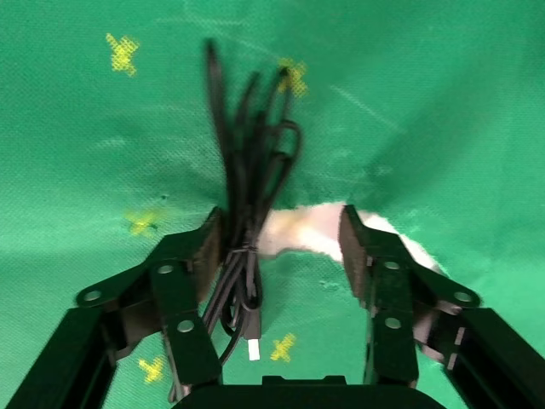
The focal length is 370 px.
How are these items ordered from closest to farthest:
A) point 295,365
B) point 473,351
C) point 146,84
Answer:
point 473,351
point 146,84
point 295,365

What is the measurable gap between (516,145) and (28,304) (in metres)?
0.233

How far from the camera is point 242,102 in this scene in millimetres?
151

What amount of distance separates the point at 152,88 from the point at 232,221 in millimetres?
63

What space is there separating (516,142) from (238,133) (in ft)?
0.407

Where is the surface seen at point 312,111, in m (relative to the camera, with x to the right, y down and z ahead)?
(0.016, -0.039, 0.156)

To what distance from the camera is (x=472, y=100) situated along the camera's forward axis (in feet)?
0.532

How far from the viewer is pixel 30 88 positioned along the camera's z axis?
14.6 cm

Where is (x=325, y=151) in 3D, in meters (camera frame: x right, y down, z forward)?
(0.023, -0.023, 0.161)

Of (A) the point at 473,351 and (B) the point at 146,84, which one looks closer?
(A) the point at 473,351

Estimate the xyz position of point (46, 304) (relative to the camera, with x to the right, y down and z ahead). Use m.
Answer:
(-0.105, 0.046, 0.166)

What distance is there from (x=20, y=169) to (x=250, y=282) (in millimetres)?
110

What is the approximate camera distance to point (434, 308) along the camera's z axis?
4.36 inches

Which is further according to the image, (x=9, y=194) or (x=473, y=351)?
(x=9, y=194)

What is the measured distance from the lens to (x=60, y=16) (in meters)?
0.142

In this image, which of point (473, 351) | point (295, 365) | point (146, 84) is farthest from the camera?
point (295, 365)

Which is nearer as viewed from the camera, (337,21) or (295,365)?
(337,21)

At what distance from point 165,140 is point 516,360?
0.137 metres

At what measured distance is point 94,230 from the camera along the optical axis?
162 mm

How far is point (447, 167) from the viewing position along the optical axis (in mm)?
168

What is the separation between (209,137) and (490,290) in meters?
0.153

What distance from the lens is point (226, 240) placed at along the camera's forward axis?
0.159m

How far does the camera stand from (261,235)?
0.167 m
